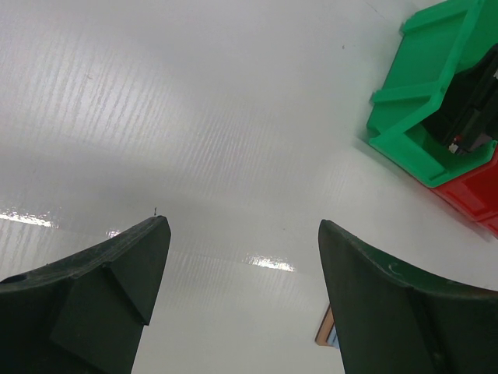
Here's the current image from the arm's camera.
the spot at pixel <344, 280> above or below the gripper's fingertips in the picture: below
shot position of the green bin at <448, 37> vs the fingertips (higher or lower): higher
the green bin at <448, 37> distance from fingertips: 11 in
